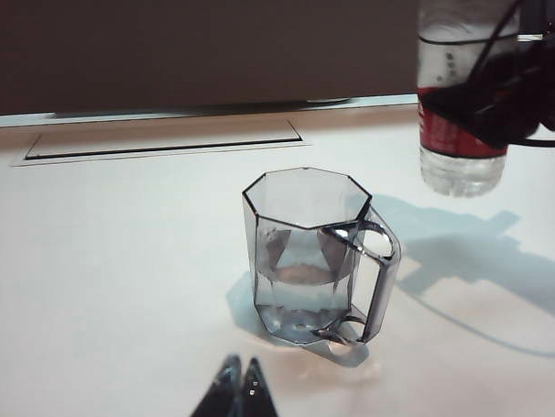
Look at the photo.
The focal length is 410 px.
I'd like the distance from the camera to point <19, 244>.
Approximately 40.8 centimetres.

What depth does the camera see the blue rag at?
Not found.

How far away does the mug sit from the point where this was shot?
Approximately 25.3 centimetres.

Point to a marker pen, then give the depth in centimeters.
Marker pen not found.

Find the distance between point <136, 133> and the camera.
Approximately 66.2 centimetres.

